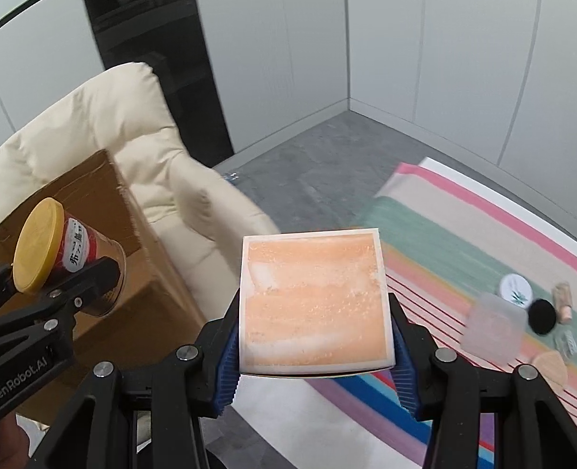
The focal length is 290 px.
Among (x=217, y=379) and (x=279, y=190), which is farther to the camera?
(x=279, y=190)

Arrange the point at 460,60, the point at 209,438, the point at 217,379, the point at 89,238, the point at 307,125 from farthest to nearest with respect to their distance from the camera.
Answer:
the point at 307,125 > the point at 460,60 > the point at 209,438 > the point at 89,238 > the point at 217,379

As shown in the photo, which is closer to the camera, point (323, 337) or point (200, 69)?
point (323, 337)

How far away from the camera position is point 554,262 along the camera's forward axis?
32.8 centimetres

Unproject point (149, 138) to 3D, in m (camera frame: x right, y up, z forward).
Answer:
(-0.284, 0.188, 0.518)

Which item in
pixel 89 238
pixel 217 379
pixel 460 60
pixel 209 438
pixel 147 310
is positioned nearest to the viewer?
pixel 217 379

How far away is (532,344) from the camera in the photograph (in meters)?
0.267

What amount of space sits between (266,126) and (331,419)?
1248 mm

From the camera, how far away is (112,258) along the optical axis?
149 mm

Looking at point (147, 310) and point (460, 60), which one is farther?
point (460, 60)

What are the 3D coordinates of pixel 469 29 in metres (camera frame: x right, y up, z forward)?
(0.660, 0.770, 0.733)

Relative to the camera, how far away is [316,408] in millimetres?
286

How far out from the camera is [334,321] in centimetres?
9.0

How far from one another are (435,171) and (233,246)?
1.274ft

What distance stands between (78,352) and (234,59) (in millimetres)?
1114

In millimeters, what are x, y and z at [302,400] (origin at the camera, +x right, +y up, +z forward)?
(12, -188, 293)

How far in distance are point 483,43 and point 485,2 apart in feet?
0.577

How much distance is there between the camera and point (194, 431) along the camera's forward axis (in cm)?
5.2

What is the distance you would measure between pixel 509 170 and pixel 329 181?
0.798 meters

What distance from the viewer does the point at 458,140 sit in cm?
110.6

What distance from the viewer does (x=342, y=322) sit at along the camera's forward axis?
0.295 feet

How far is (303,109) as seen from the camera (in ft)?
4.472

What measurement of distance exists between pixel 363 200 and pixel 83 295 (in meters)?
1.062
